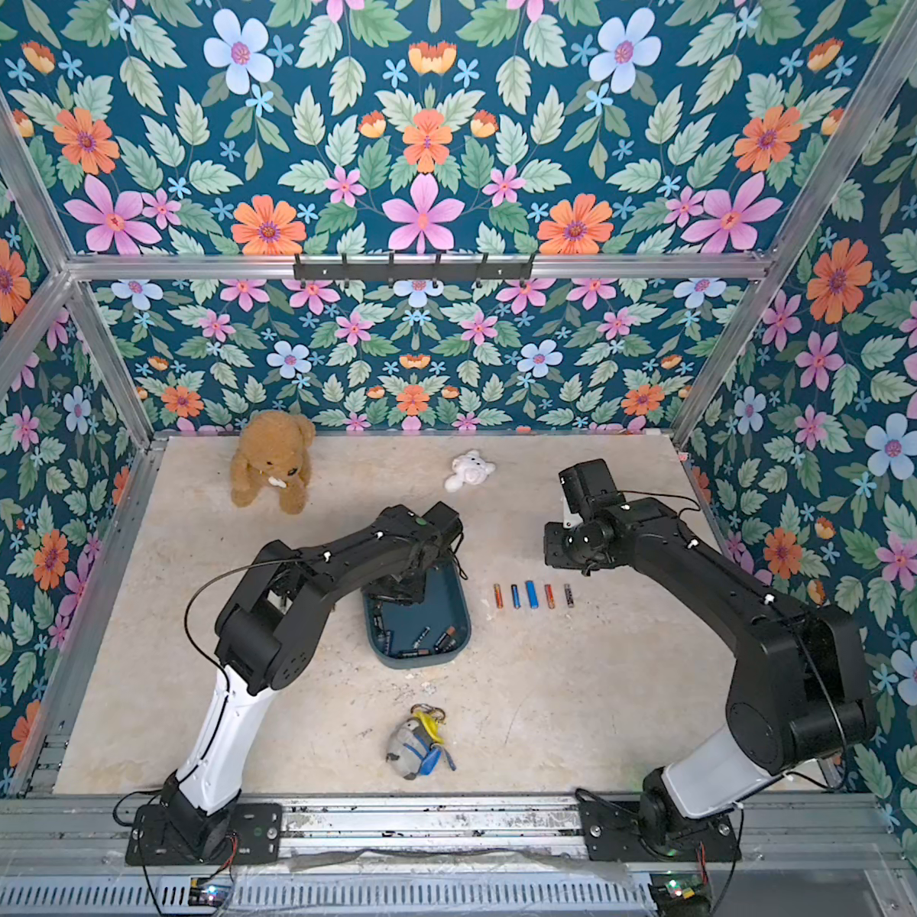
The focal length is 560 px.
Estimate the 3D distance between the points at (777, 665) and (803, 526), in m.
0.605
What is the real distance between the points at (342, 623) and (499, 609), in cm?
27.1
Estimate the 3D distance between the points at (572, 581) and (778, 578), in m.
0.348
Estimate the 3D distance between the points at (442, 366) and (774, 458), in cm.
61.9
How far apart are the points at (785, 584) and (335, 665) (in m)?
0.776
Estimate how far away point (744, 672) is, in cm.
47.7
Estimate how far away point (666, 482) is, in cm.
114.9
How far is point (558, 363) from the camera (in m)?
1.132
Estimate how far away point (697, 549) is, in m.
0.576
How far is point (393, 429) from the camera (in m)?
1.261
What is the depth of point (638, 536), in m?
0.618
